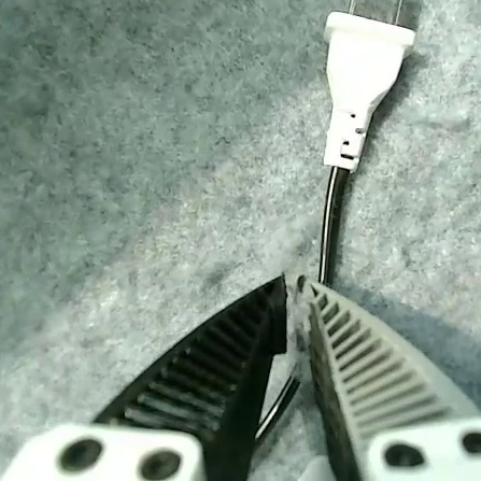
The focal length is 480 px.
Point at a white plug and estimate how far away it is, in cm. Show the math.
Location: (367, 51)
Edges: (328, 54), (393, 84)
Apparent span = √((393 - 328)² + (84 - 54)²) = 72 px
Real span ≈ 1.9 cm
Distance from the camera = focal length · real span / apparent span = 480 · 1.9 / 72 = 12.7 cm
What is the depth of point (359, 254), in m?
0.135
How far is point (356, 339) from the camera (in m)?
0.104
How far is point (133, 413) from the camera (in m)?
0.083
